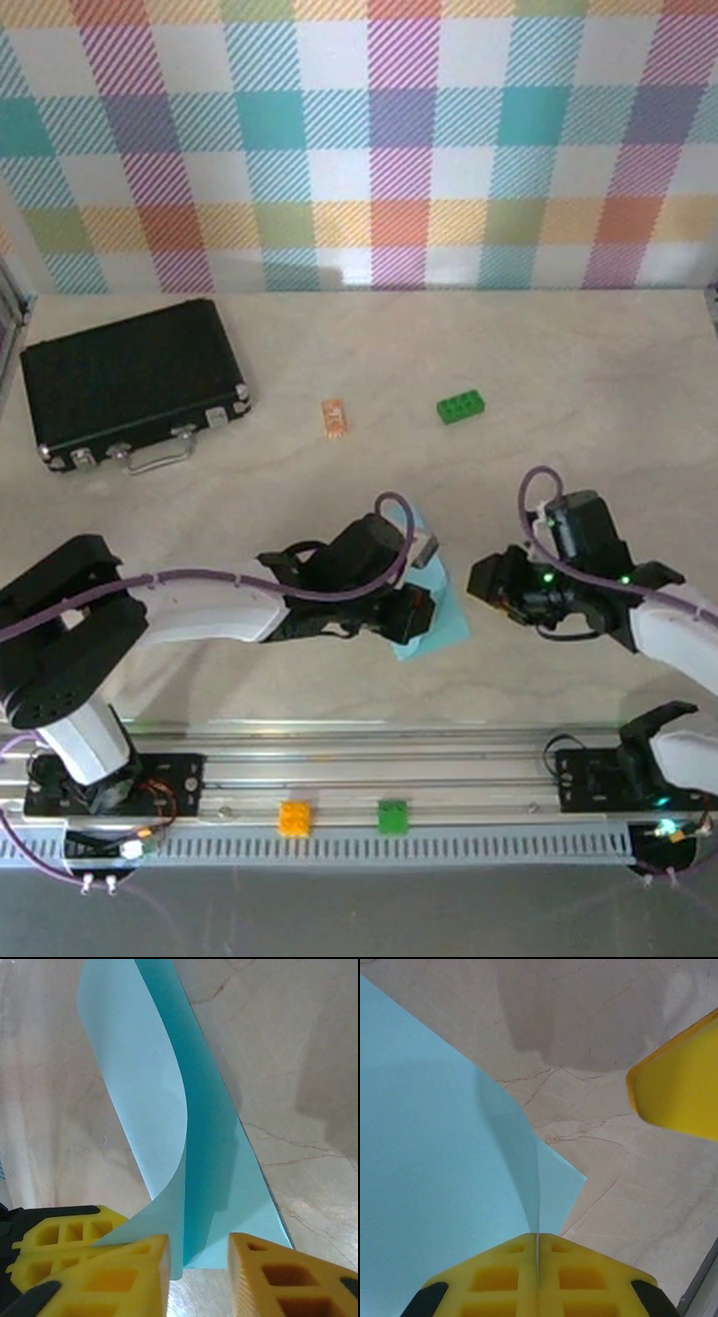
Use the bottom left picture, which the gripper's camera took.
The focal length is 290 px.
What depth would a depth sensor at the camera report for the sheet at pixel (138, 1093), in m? I'd say 0.198 m.
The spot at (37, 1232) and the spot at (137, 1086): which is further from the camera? The spot at (137, 1086) is deeper.
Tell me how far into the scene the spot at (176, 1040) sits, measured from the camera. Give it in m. Close to 0.159 m.
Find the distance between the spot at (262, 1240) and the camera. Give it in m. About 0.082 m.
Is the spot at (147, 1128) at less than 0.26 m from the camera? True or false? true
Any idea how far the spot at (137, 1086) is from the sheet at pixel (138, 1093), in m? Roughly 0.004 m.
